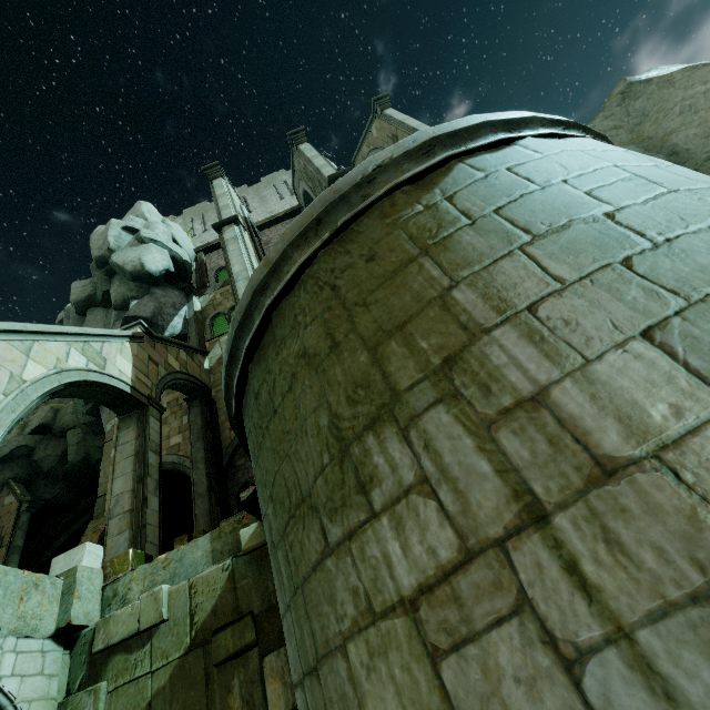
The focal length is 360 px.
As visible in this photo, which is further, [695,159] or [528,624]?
[695,159]

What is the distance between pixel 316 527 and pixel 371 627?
0.61 m

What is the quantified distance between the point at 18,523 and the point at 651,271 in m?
28.2

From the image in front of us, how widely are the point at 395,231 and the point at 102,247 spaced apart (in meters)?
21.2

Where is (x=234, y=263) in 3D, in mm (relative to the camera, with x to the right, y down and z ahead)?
(-3486, -2651, 10281)

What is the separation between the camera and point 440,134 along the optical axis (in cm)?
285

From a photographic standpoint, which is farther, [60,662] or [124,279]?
[124,279]

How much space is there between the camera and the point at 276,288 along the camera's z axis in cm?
307

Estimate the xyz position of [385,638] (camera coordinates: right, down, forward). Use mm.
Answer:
(131, 1216, 1522)

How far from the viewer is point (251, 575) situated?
5156mm

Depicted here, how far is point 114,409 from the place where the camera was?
918cm

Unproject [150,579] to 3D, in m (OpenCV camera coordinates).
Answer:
(-3.23, 3.54, 5.60)

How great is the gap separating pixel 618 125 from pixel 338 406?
9.93 meters

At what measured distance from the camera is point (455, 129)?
2.88m

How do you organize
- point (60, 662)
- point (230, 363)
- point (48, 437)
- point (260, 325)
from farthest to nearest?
point (48, 437)
point (60, 662)
point (230, 363)
point (260, 325)

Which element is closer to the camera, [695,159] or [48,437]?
[695,159]

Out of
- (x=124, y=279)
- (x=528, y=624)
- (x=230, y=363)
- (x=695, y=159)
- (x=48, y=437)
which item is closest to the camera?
(x=528, y=624)

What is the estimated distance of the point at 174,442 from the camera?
13.8 m

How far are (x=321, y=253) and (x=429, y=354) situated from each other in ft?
4.68

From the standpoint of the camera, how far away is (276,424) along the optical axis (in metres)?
2.71

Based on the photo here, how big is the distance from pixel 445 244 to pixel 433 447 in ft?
4.15

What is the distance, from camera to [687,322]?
56.9 inches

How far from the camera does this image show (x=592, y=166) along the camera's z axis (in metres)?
2.36
